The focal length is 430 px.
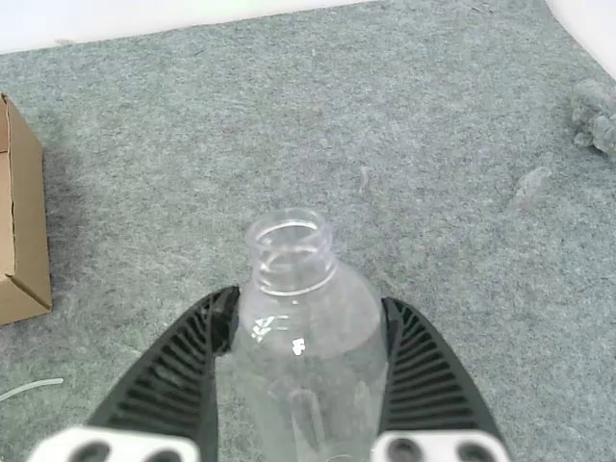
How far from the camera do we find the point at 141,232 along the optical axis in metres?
0.330

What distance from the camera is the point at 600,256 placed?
34.3 cm

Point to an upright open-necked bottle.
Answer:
(289, 250)

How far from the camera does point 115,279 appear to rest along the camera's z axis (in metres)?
0.307

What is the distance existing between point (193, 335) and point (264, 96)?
1.170 feet

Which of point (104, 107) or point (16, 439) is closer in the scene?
point (16, 439)

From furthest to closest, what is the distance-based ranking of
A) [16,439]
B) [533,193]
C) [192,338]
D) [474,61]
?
[474,61] → [533,193] → [16,439] → [192,338]

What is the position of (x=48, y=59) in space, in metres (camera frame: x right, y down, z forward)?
(-0.271, -0.174, 0.437)

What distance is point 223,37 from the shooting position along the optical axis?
476 mm

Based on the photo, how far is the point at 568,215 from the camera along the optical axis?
1.200 ft

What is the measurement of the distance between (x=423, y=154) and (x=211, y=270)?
0.215m

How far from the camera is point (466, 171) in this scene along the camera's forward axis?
0.386 metres

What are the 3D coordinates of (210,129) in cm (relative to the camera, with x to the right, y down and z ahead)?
(-9.8, -9.4, 39.6)

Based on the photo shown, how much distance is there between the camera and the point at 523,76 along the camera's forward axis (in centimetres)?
47.0

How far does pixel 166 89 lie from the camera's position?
422 mm

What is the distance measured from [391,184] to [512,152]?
12.5 centimetres

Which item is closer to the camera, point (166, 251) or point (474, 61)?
point (166, 251)

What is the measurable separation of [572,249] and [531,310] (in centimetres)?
7.2
